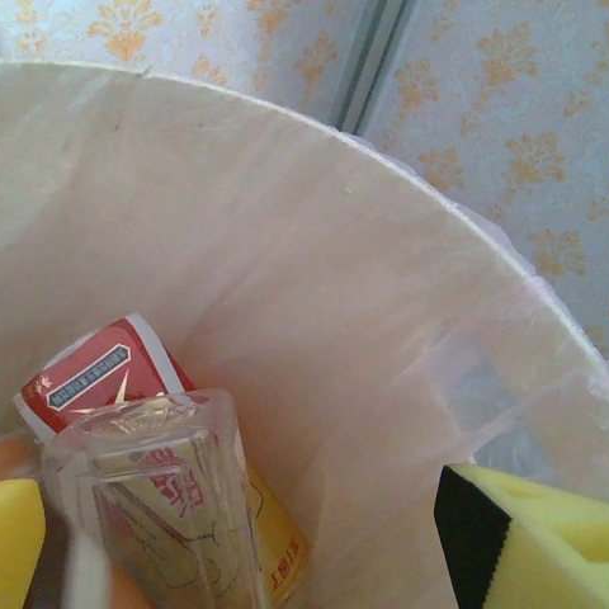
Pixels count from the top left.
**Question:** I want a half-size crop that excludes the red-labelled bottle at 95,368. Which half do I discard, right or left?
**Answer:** Left.

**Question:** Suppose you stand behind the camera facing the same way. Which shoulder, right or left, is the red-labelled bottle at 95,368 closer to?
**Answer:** Left.

